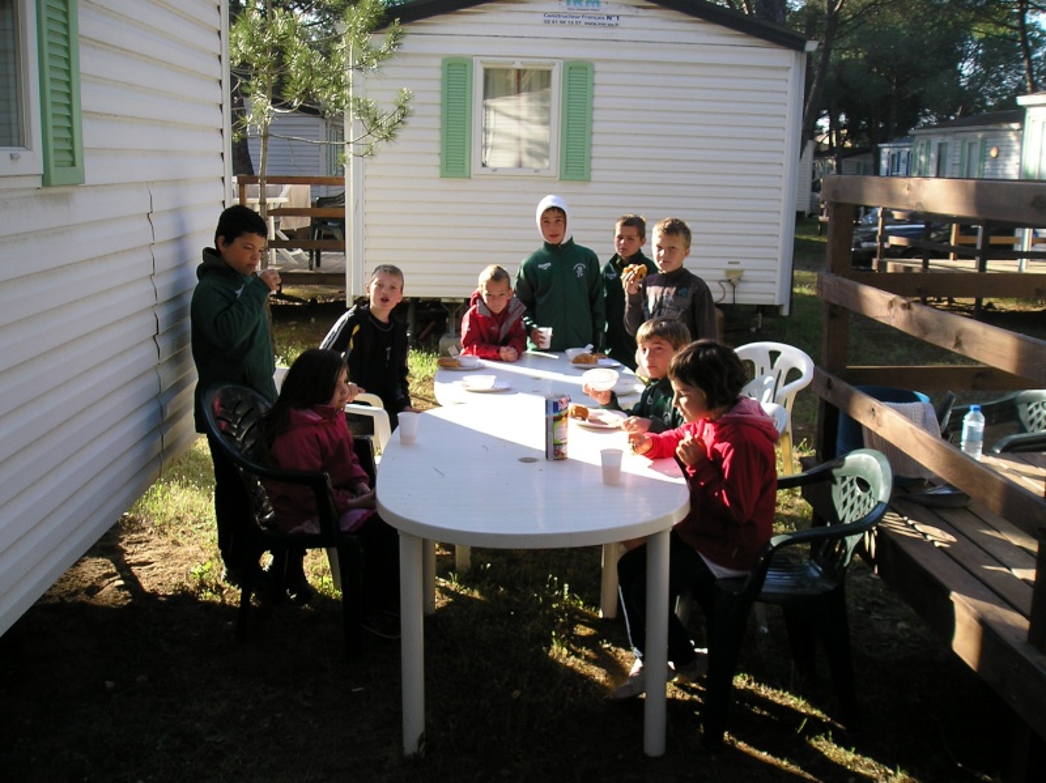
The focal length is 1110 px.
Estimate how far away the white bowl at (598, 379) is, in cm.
477.7
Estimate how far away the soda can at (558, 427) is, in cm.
371.3
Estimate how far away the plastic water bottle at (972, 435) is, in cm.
455.9
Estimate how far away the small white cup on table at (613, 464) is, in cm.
345.1
